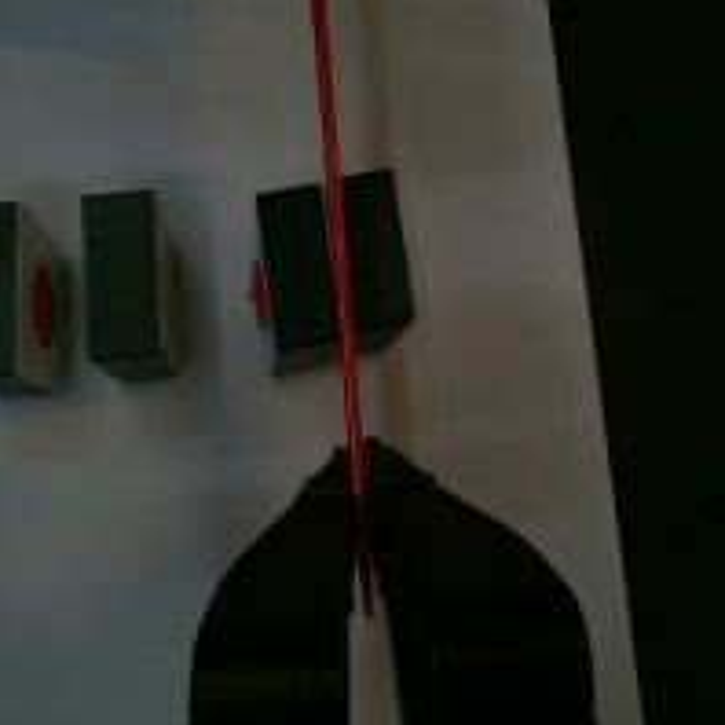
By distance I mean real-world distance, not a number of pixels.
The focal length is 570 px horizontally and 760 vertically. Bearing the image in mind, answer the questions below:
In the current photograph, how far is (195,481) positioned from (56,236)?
0.259 ft

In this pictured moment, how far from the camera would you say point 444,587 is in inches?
3.14

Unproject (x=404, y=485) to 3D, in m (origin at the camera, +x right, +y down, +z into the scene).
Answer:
(0.008, 0.018, 0.112)

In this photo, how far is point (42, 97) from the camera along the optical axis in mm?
195

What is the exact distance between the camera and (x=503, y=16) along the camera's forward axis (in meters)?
0.23

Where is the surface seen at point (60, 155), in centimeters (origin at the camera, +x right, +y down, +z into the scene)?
(-10.5, -5.4, 19.3)

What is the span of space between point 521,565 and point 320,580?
0.098 ft

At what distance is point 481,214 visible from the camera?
0.692 feet

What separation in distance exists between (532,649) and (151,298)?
0.12 m

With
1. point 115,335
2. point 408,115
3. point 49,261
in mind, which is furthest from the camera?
point 408,115

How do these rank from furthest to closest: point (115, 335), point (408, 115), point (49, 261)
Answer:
point (408, 115), point (49, 261), point (115, 335)

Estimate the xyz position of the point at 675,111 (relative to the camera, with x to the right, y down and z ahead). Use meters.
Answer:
(0.125, -0.075, 0.228)

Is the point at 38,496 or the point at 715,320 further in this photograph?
the point at 715,320

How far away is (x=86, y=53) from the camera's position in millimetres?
200

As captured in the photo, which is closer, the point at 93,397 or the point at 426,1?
the point at 93,397

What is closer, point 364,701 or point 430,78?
point 364,701

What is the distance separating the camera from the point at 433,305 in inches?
7.98

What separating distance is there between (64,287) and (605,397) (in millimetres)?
190

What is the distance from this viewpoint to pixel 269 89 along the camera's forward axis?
0.21 m

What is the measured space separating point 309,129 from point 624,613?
16.9 centimetres

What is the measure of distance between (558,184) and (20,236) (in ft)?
0.60

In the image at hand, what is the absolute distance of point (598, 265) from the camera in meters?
0.21

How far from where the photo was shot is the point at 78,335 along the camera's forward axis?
0.605 feet
